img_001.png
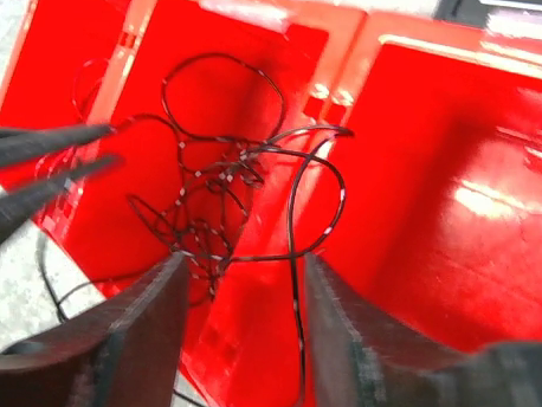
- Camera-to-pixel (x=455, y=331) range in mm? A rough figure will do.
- 191 mm from the camera.
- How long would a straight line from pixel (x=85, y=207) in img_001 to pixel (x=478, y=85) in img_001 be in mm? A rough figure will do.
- Close to 182 mm.
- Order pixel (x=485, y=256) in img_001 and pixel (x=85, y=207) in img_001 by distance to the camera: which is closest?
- Pixel (x=485, y=256) in img_001 is closest.
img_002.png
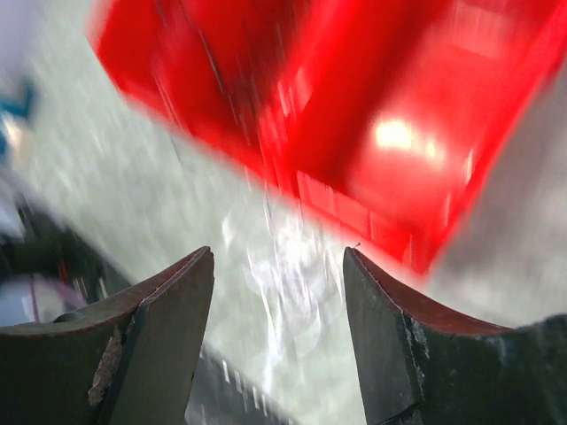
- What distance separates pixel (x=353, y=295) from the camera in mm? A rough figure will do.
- Around 122 mm.
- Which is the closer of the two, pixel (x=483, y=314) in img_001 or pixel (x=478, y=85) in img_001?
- It looks like pixel (x=478, y=85) in img_001 is nearer.
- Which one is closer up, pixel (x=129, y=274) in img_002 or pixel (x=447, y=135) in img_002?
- Looks like pixel (x=447, y=135) in img_002.
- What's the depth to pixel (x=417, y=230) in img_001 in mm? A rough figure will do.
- Depth: 205 mm.
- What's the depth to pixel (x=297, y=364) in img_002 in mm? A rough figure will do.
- Looks like 294 mm.
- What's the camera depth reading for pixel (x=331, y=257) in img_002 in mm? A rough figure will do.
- Roughly 282 mm.
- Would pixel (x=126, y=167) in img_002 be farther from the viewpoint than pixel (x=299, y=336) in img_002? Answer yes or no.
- yes
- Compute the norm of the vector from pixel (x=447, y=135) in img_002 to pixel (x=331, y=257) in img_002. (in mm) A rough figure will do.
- 125 mm
